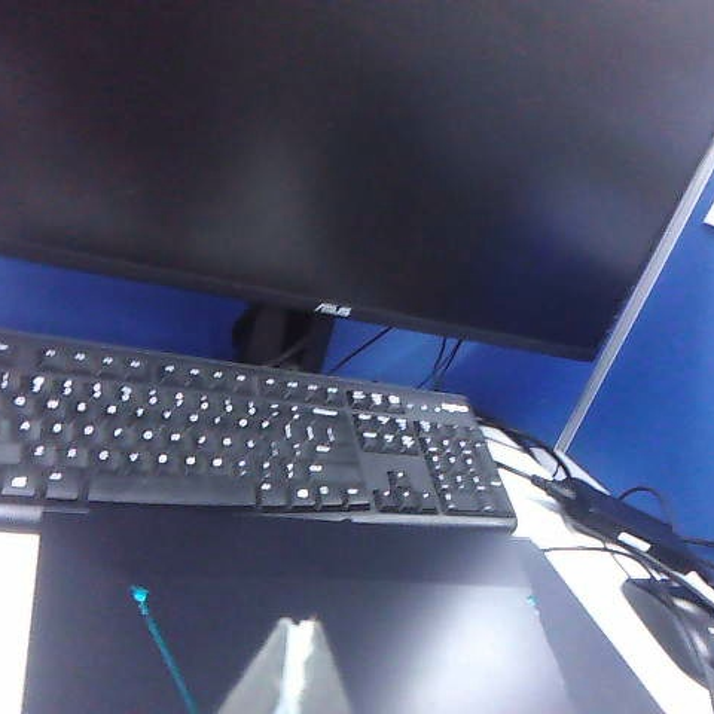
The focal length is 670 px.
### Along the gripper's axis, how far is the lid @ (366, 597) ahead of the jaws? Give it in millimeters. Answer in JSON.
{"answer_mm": 222}

